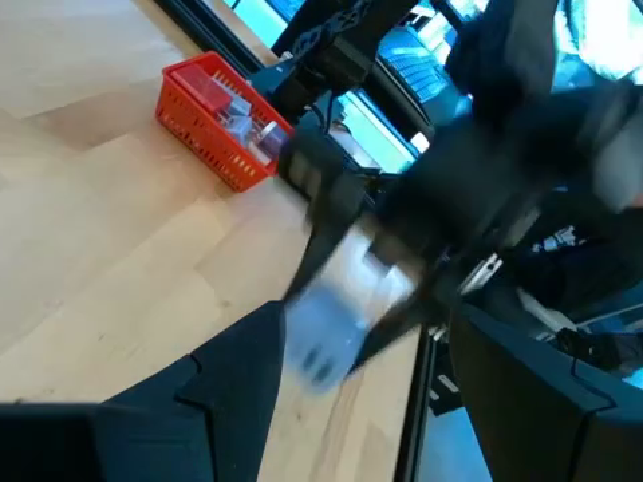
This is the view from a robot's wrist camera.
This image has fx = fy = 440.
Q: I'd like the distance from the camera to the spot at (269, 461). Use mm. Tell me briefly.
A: Around 351 mm.
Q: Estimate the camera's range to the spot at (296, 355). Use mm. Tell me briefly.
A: Somewhere near 247 mm.
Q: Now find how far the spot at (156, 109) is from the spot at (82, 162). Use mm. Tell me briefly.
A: Just about 133 mm.
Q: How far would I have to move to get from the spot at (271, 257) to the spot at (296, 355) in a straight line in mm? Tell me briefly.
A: Straight line: 248 mm.
